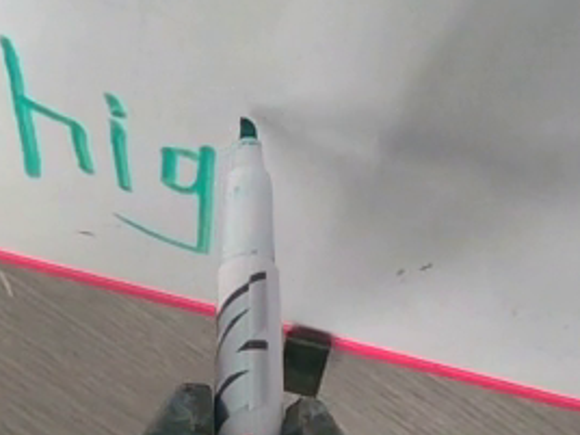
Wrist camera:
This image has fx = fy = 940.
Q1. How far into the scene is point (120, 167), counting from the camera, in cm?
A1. 21.8 cm

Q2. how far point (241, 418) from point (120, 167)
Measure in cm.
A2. 10.6 cm

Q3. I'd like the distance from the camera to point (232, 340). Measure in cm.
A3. 13.9 cm

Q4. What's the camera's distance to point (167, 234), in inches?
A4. 9.5 in

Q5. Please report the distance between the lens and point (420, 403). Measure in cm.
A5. 30.4 cm

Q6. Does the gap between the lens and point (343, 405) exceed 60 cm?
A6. no

